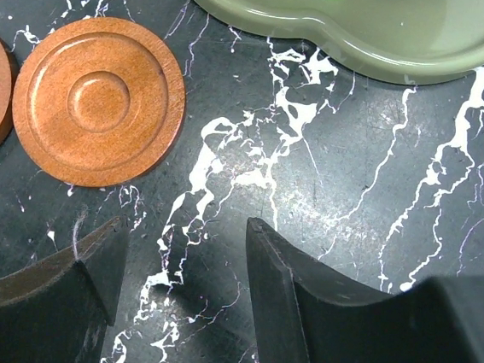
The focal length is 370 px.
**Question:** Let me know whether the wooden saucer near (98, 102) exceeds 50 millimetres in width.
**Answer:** Yes.

